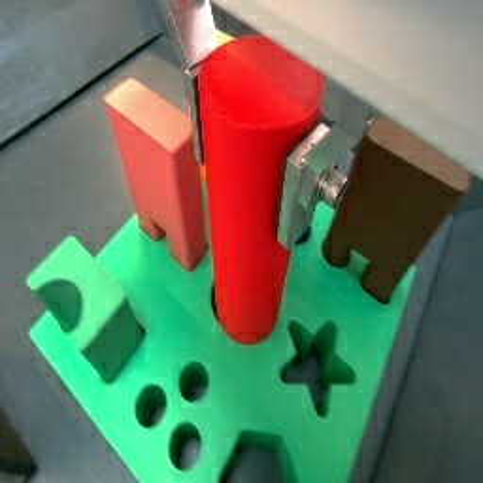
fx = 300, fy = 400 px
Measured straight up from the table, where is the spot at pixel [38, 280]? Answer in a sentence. Its height is 9.9 cm.
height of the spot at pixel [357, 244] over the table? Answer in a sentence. Its height is 8.1 cm.
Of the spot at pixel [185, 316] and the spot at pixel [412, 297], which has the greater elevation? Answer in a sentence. It's the spot at pixel [185, 316].
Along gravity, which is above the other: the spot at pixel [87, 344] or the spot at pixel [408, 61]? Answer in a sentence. It's the spot at pixel [408, 61].
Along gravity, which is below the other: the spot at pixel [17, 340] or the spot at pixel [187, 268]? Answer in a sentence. The spot at pixel [17, 340] is lower.
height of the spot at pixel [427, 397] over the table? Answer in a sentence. It's 2.2 cm up.
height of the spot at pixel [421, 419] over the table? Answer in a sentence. Its height is 2.3 cm.
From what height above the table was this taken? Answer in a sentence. The camera is at 26.6 cm.
